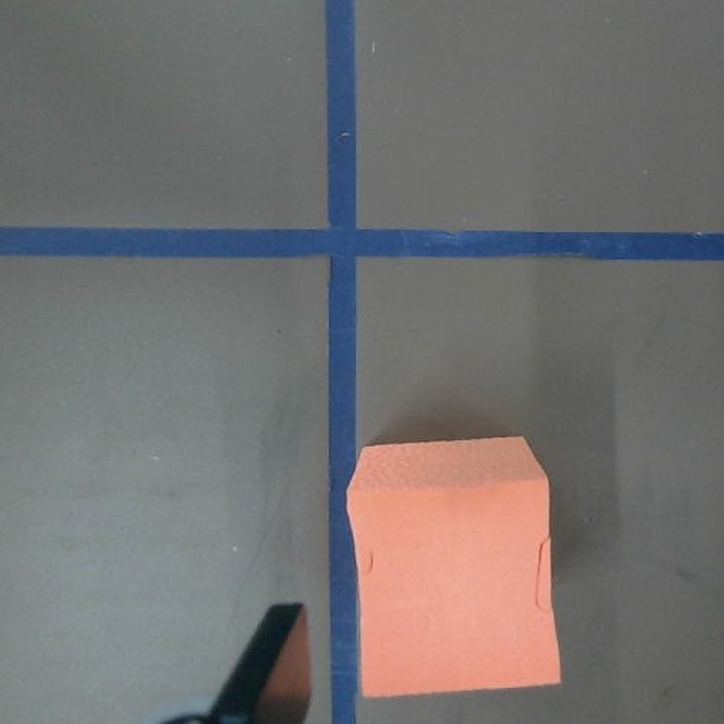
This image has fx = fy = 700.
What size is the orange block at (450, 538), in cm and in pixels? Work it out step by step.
True size ≈ 8.0 cm
Endpoints: (444, 443), (460, 689)
Apparent size = sqrt((460 - 444)^2 + (689 - 443)^2) = 247 px
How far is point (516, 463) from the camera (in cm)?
22.1
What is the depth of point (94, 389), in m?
0.250
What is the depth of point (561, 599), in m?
0.266
